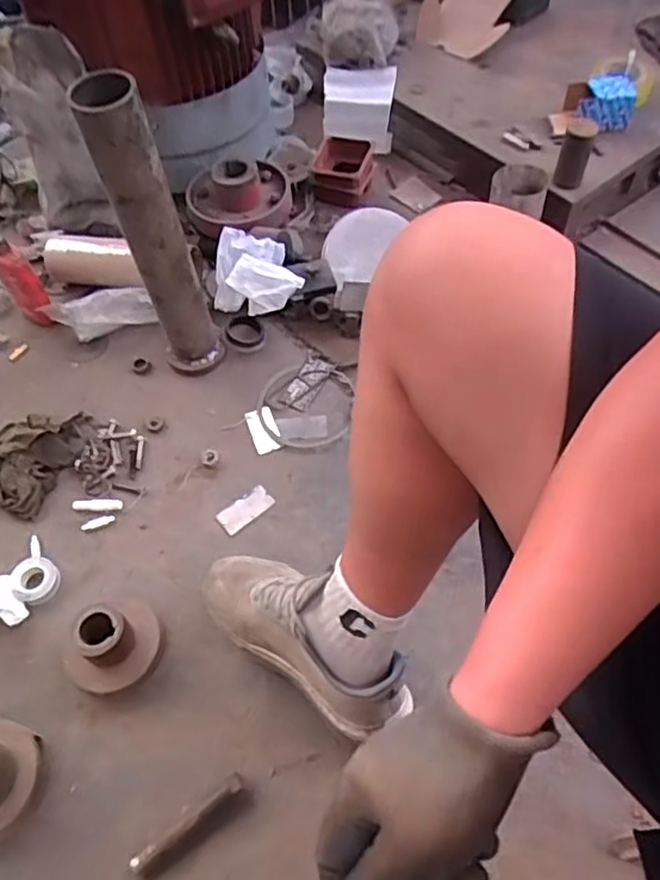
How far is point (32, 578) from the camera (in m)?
0.897
